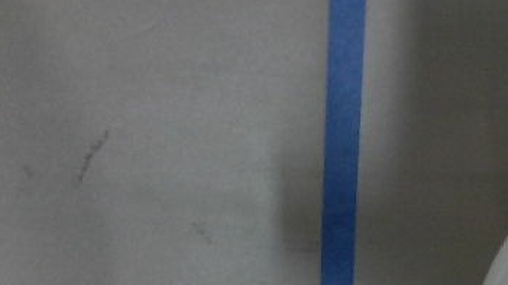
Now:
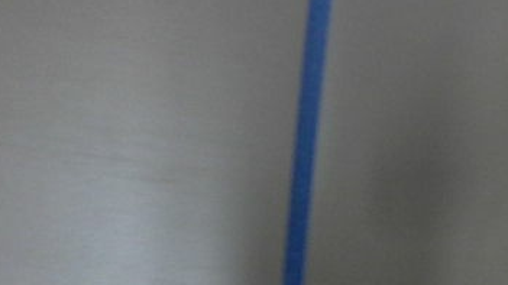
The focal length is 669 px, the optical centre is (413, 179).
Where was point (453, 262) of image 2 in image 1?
out of view
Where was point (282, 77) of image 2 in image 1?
out of view
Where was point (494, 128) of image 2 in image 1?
out of view
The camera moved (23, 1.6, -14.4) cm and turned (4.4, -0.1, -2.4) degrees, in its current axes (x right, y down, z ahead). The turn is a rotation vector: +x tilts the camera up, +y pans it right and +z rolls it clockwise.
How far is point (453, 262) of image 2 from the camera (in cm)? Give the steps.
Same point in image 1: out of view, so can't triangulate
Depth ≈ 37.1 cm
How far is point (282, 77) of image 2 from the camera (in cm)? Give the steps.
Same point in image 1: out of view, so can't triangulate
Depth ≈ 34.9 cm
